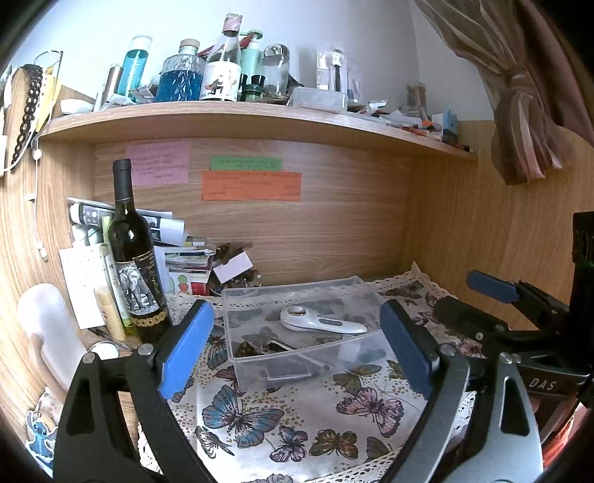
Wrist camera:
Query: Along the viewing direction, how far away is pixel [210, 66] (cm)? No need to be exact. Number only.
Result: 21
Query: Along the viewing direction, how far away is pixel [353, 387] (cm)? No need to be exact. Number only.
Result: 26
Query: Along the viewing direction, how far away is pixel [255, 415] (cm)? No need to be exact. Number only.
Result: 21
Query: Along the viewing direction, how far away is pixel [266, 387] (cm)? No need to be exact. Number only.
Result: 25
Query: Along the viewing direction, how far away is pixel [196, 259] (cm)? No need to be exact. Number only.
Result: 34
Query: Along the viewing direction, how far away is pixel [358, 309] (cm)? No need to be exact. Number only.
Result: 44
